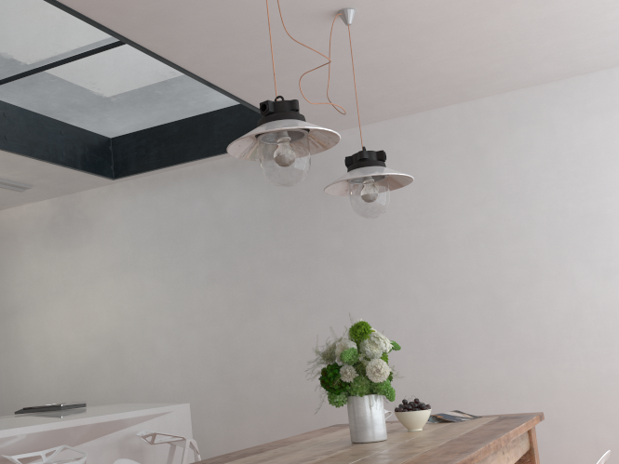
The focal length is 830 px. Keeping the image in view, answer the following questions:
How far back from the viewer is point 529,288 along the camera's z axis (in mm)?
4810

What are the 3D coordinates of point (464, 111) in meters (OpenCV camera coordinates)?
(0.92, -0.72, 5.07)

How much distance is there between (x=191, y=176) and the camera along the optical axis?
5.79 meters

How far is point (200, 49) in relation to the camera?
3.80 meters

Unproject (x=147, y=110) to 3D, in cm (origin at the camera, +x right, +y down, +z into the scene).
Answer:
(-107, -81, 545)

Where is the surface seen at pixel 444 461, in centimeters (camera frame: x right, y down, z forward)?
(36, 62, 222)

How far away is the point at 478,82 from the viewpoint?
4751 mm

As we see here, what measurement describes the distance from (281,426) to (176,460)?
799mm

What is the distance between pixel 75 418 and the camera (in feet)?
13.4

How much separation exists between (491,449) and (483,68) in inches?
98.8

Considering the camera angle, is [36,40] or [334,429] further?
[36,40]

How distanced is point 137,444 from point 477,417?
77.4 inches

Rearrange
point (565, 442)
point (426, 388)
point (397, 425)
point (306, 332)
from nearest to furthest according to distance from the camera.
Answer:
point (397, 425)
point (565, 442)
point (426, 388)
point (306, 332)

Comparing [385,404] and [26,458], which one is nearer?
[26,458]

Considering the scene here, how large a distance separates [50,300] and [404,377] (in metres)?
2.83

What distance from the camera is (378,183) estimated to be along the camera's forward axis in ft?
11.1

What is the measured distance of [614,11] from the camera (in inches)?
157

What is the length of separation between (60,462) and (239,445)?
1951mm

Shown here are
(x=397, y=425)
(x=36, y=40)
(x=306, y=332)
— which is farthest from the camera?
(x=306, y=332)

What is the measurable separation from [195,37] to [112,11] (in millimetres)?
456

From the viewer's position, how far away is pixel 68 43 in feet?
14.0

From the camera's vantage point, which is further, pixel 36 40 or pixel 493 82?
pixel 493 82

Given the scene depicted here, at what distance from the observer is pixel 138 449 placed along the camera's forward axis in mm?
4525
